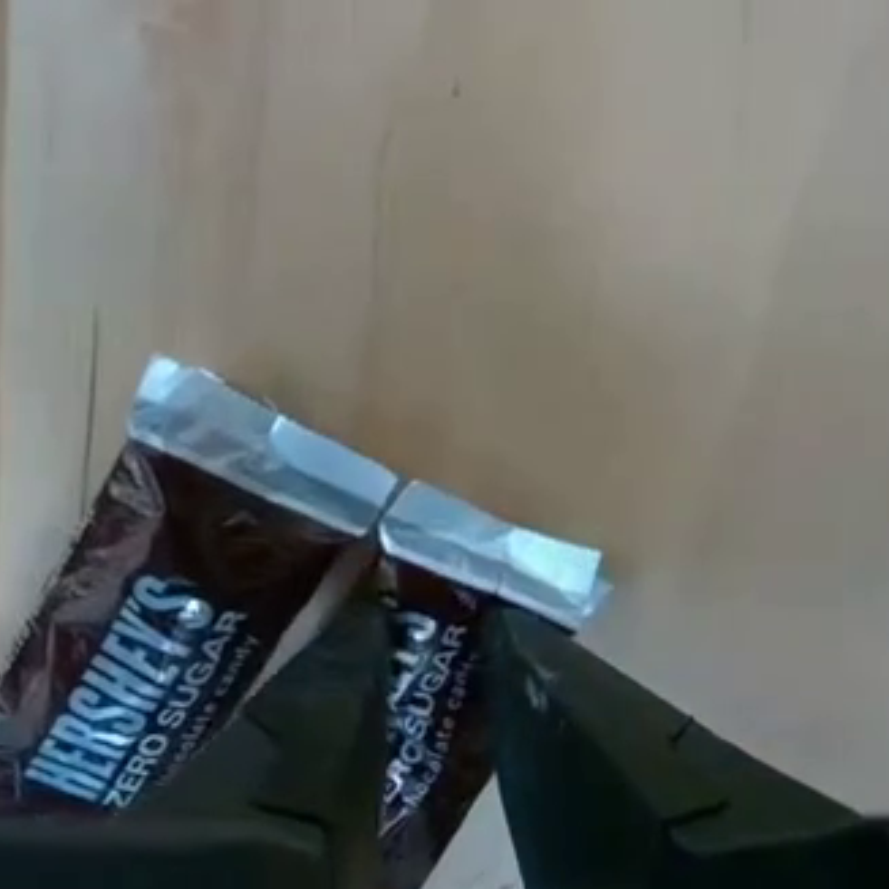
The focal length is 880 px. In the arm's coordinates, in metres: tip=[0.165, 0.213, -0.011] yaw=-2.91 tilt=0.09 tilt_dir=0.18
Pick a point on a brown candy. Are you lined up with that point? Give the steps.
Brown candy: at (420, 713)
Going straight down, the gripper lands at: (451, 650)
Error right in the picture ≈ -0.004 m
Error up in the picture ≈ -0.007 m
Picture right, in the arm's axes = (cos(yaw), sin(yaw)) = (cos(-2.91), sin(-2.91)) = (-0.973, -0.230)
Picture up, in the arm's axes = (-sin(yaw), cos(yaw)) = (0.230, -0.973)
Move = error right · picture right + error up · picture up = -0.004 · (-0.973, -0.230) + (-0.007) · (0.230, -0.973) = (0.002, 0.008) m
New position = tip + move = (0.165, 0.213) + (0.002, 0.008) = (0.167, 0.221) m
Distance to move = √(0.002² + 0.008²) = 0.008 m
Lined up (within 0.02 m)? 0.008 < 0.02, so yes
